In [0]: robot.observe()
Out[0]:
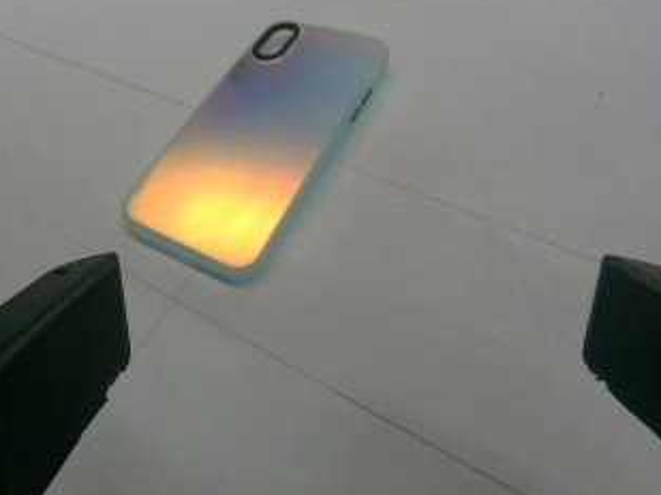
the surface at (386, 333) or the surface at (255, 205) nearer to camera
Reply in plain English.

Of the surface at (386, 333) and the surface at (255, 205), the one in front from the camera's view is the surface at (386, 333).

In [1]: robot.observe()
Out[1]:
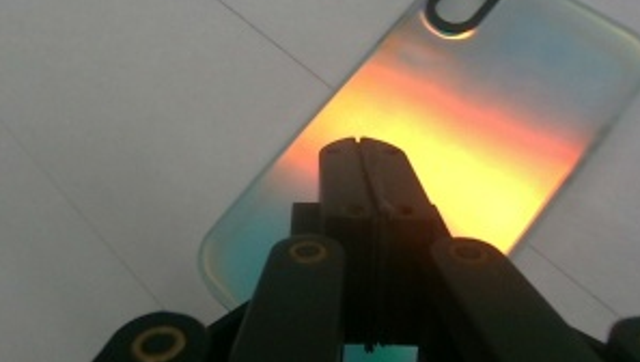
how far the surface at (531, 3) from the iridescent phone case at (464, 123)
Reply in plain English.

The 3D distance between the surface at (531, 3) and the iridescent phone case at (464, 123) comes to 5.2 centimeters.

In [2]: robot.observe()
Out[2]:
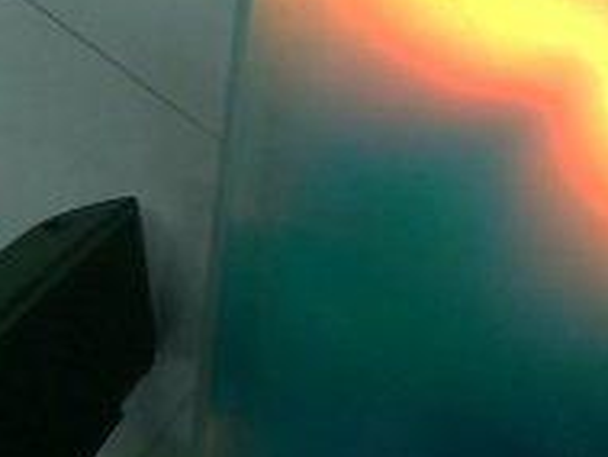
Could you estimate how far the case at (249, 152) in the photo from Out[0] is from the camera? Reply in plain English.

The case at (249, 152) in the photo from Out[0] has a depth from the camera of 22.1 centimeters.

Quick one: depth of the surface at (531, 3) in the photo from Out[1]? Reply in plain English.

Measured from the camera, the surface at (531, 3) in the photo from Out[1] is 16.1 centimeters away.

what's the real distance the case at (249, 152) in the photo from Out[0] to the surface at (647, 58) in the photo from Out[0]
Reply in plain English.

The 3D distance between the case at (249, 152) in the photo from Out[0] and the surface at (647, 58) in the photo from Out[0] comes to 20.0 centimeters.

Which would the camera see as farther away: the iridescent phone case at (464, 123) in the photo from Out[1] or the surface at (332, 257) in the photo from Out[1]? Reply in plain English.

Ranking the iridescent phone case at (464, 123) in the photo from Out[1] and the surface at (332, 257) in the photo from Out[1] by depth, the farther comes out as the iridescent phone case at (464, 123) in the photo from Out[1].

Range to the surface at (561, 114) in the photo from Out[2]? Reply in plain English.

The surface at (561, 114) in the photo from Out[2] sits 8.7 centimeters from the camera.

